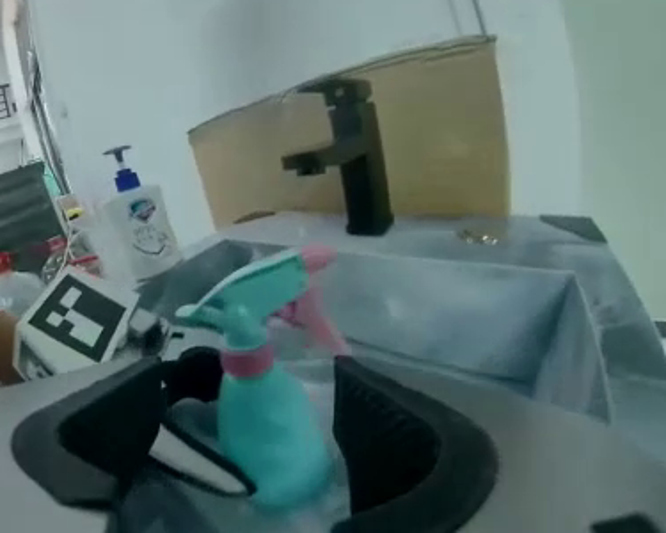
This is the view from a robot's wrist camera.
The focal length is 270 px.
depth of the black faucet @ <343, 157> (centimeters)	21.5
Euclidean distance the spot at pixel <404, 327> to the cardboard box @ <430, 132> (centimeters)	23.5
the spot at pixel <432, 64>/the spot at pixel <125, 96> closer to camera	spot at pixel <432, 64>
